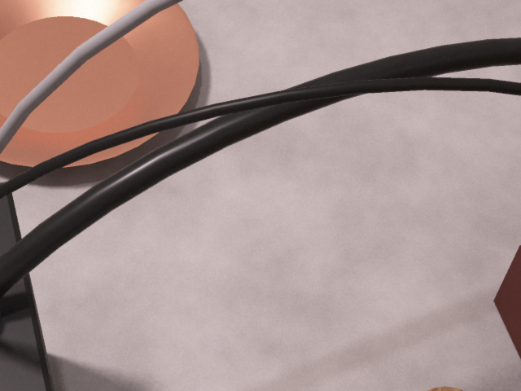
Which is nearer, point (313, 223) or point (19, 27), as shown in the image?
point (313, 223)

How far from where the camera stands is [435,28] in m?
0.682

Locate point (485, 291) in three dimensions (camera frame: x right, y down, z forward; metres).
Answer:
(0.118, 0.050, 0.576)

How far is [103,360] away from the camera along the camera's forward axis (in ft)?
1.772

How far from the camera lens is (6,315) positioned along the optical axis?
0.387m

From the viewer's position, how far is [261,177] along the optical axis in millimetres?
609

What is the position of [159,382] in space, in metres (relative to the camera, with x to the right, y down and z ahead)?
(-0.049, 0.091, 0.535)

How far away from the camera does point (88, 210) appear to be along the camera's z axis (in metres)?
0.369

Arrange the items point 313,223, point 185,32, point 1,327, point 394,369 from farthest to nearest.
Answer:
point 185,32 > point 313,223 > point 394,369 > point 1,327

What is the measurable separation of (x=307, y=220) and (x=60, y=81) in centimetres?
33.5

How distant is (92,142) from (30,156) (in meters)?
0.299

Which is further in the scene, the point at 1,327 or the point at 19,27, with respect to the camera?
the point at 19,27

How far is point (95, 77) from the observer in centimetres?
63.8

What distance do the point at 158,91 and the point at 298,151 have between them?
0.086 meters

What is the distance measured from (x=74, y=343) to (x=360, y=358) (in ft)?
0.466

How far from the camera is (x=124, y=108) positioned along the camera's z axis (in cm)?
62.5

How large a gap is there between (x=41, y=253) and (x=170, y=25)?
303 millimetres

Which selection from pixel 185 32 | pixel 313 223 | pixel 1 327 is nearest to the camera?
pixel 1 327

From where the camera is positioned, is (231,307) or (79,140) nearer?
(231,307)

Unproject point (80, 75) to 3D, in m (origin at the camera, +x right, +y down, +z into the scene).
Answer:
(-0.104, -0.070, 0.638)

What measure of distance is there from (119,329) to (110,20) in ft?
0.675

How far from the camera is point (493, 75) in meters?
0.663

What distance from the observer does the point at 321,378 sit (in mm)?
542
